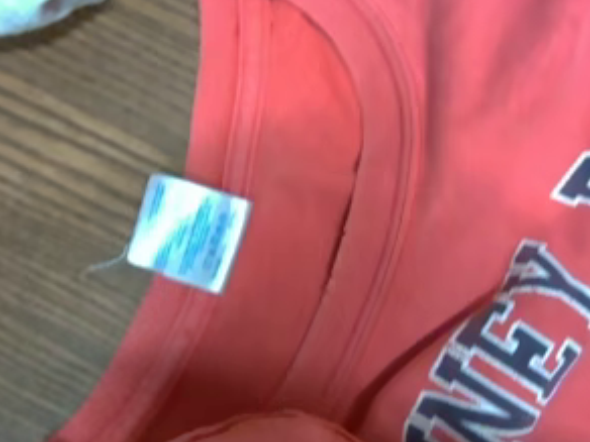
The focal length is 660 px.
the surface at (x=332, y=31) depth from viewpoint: 227 millimetres.
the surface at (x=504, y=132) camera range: 224 millimetres.
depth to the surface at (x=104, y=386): 221 millimetres.
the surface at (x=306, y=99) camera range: 229 millimetres.
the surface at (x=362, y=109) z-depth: 226 millimetres.
